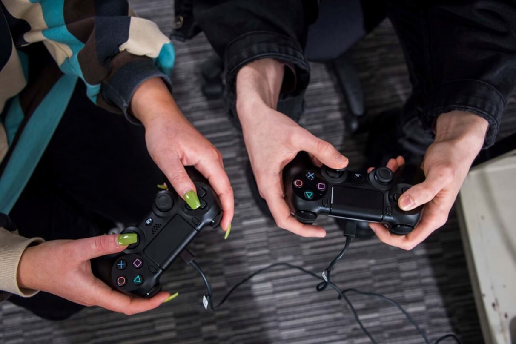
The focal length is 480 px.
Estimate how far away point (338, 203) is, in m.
0.539
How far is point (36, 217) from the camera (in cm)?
62.2
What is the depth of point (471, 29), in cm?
58.2
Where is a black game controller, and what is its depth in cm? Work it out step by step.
Position in the image: (351, 194)
Endpoints: (284, 184), (421, 206)
Size in the image = √((421 − 284)² + (206 − 184)²) = 139 px
True size ≈ 15.8 cm
Distance = focal length × true size / size in the image = 480 × 15.8 / 139 = 54.6 cm
